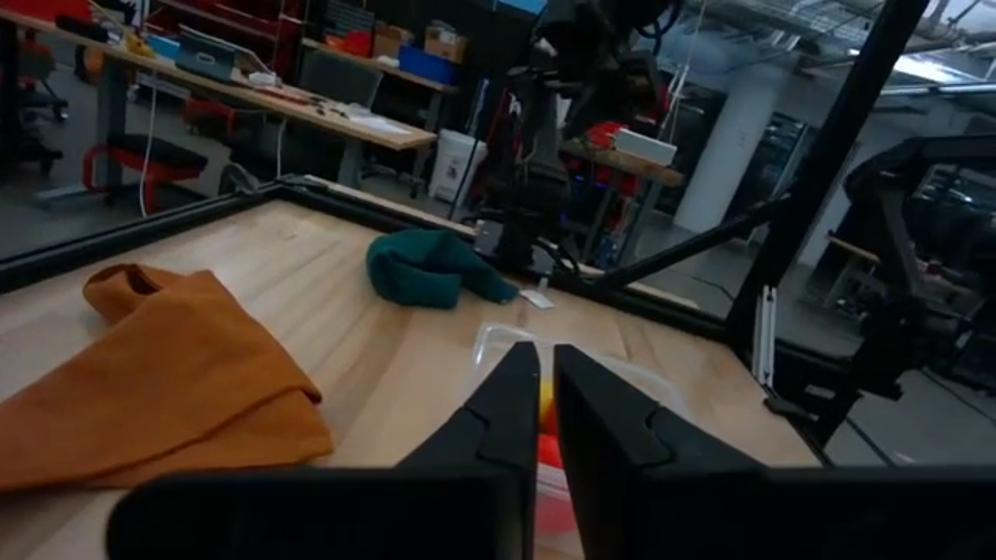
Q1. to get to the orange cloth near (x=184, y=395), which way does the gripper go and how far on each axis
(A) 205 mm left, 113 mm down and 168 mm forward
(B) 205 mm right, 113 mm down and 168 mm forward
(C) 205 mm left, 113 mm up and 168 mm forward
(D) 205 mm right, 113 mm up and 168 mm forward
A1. A

